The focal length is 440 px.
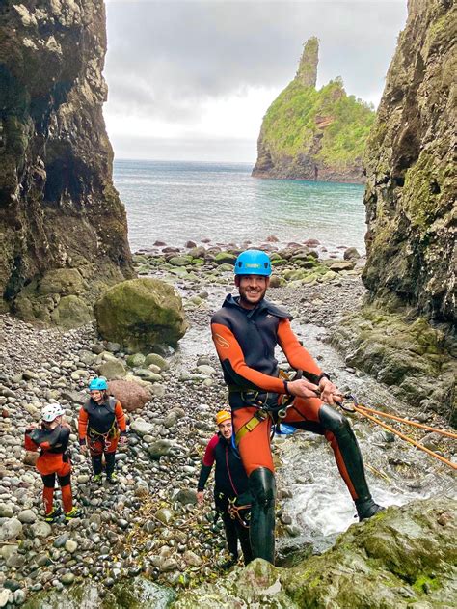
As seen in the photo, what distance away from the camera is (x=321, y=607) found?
11.5ft

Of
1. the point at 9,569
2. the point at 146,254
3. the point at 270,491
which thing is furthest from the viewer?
the point at 146,254

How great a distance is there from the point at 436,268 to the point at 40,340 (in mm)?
13149

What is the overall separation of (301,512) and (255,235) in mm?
46194

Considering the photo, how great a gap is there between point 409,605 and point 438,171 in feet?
44.9

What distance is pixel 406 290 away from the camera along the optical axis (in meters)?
16.4

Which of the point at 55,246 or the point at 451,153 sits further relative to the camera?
the point at 55,246

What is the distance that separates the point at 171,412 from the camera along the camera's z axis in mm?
11766

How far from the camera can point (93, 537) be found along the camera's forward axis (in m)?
7.36

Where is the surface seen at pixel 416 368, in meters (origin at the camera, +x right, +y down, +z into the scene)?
(5.82, 1.97, 13.62)

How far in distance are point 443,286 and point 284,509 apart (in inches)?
333

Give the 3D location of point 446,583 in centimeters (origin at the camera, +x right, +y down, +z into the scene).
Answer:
(179, 229, 360)

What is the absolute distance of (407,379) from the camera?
13617 millimetres

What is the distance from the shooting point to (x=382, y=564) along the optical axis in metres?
3.98

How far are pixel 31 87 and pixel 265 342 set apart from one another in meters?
13.3

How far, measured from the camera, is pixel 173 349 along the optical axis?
1739 cm

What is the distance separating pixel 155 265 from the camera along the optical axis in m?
36.1

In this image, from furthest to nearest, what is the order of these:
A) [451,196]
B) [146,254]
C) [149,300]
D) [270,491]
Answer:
1. [146,254]
2. [149,300]
3. [451,196]
4. [270,491]

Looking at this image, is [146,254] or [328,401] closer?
[328,401]

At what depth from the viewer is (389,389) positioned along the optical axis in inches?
548

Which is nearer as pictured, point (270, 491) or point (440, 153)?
point (270, 491)

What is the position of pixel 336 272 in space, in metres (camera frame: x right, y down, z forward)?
(8.30, -2.46, 33.88)

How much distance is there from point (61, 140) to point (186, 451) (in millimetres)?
15471
